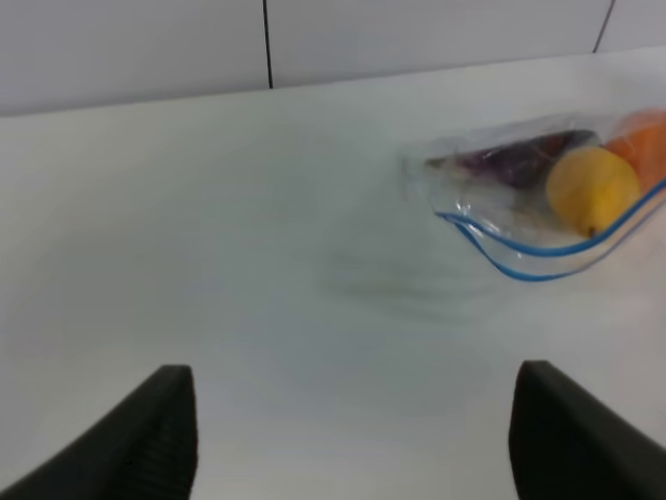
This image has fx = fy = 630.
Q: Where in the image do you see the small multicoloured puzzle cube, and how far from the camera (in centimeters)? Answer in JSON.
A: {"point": null, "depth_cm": null}
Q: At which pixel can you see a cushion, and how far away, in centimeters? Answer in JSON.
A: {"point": null, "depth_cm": null}
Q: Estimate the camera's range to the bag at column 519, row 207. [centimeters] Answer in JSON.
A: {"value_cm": 58.3}
